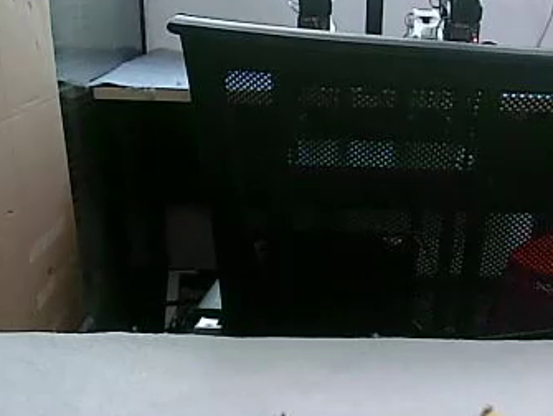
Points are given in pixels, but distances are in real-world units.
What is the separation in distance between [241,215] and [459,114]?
0.208 meters

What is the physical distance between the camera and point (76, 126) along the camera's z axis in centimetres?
146.4

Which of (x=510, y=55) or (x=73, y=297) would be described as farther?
(x=73, y=297)

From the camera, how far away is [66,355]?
0.462 m

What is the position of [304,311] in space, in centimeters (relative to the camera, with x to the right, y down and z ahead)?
(2.5, 9.4, 67.7)

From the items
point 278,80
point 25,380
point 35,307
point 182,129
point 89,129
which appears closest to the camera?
point 25,380

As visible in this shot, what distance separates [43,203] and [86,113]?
0.281 meters

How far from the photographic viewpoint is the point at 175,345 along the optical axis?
0.472 m

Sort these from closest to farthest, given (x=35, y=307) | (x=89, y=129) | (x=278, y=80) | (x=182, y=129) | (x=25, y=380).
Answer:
(x=25, y=380) → (x=278, y=80) → (x=35, y=307) → (x=89, y=129) → (x=182, y=129)

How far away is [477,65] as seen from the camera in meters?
0.478

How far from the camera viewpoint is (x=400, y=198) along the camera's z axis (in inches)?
23.22

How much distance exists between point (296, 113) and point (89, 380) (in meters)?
0.242

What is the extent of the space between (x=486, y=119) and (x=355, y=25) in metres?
1.515

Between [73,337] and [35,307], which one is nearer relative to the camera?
[73,337]

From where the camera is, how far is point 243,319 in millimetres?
707

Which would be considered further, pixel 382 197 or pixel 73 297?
pixel 73 297

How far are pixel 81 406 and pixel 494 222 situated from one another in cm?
35.0

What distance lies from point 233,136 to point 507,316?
11.45 inches

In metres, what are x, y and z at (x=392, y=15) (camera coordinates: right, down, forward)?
(0.305, -0.503, 1.990)

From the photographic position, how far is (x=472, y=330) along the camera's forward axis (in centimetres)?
65.5

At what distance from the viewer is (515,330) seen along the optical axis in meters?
0.658

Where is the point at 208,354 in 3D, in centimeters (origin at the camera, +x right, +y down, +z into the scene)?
(-4.2, 9.0, 46.0)

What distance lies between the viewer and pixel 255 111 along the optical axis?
56.9cm
